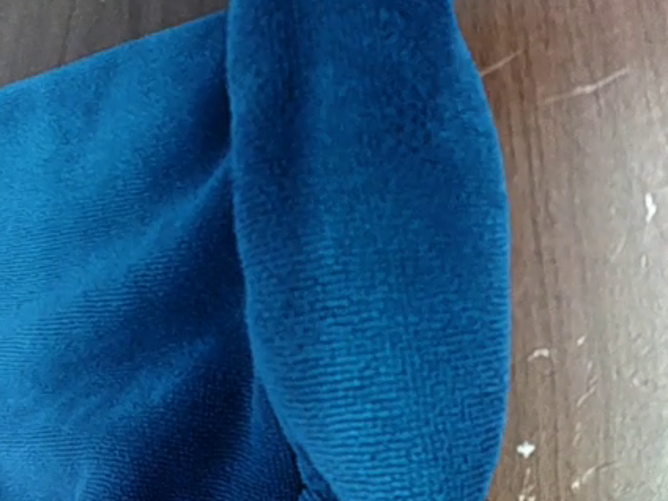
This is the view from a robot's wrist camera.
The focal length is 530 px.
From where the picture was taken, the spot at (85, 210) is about 5.5 inches away.
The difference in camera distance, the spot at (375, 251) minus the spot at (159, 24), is -2.9 inches.
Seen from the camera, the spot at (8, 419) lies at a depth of 5.4 inches.
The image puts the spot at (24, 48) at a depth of 6.5 inches.
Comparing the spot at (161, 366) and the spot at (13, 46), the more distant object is the spot at (13, 46).
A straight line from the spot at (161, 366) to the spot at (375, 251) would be 2.9 inches long.
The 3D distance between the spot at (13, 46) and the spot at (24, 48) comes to 0.3 inches.
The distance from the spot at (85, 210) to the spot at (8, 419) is 2.7 inches.
